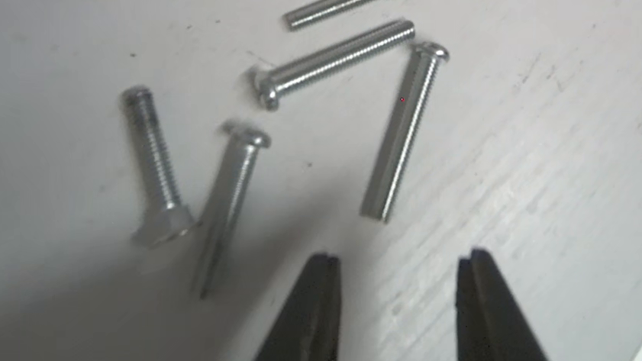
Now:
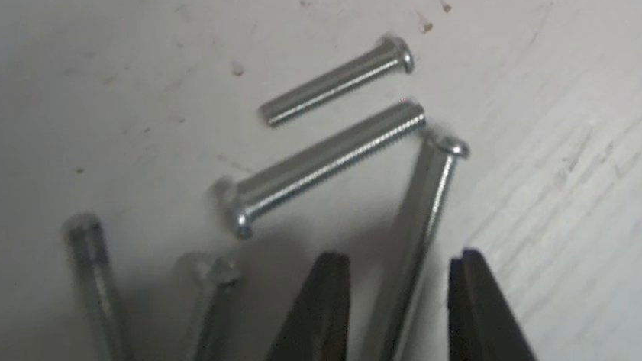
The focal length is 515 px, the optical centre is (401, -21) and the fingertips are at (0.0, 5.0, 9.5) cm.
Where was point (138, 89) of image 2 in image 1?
out of view
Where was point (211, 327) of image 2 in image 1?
[243, 174]
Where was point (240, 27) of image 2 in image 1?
out of view
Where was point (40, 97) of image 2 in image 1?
out of view
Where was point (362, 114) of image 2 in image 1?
[364, 26]
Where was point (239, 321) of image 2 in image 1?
[261, 174]
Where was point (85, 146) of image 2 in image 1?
[137, 35]
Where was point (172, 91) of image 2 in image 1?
out of view
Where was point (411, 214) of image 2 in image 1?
[401, 103]
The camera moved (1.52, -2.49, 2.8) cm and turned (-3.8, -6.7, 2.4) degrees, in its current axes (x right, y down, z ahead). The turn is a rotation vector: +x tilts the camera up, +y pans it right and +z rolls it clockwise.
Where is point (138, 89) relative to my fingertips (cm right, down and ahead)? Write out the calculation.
Match in image 1: out of view, so can't triangulate
Depth by eye ≈ 10.7 cm
Right of the camera = (x - centre x) × depth / focal length = (138 - 401) × 10.7 / 515 = -5.5 cm
Down from the camera = (y - centre y) × depth / focal length = (89 - (-21)) × 10.7 / 515 = 2.3 cm
Offset = (right, down, depth) - fingertips = (-5.5, 2.3, 10.7) - (0.0, 5.0, 9.5) = (-5.5, -2.7, 1.2) cm
Between the fingers? no
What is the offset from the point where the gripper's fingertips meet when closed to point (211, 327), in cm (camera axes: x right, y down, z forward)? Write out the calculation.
Match in image 1: (243, 174)
Lens distortion: small
With the camera's turn undone = (243, 174) rotated by (3.8, 6.7, -2.4) degrees = (317, 136)
Parallax in y = 136 - 327 = -191 px
Pixels from centre = 136 - (-21) = 157 px
Depth = (focal length × move down - pixels from centre × move ahead) / parallax = (515 × (-2.49) - 157 × 2.8) / (-191) = (-1282.35 - 439.6) / (-191) = -1721.95 / (-191) = 9.0 cm
Right of the camera ≈ -3.3 cm
Down from the camera ≈ 5.7 cm
Offset = (right, down, depth) - fingertips = (-3.3, 5.7, 9.0) - (0.0, 5.0, 9.5) = (-3.3, 0.7, -0.5) cm
Between the fingers? maybe
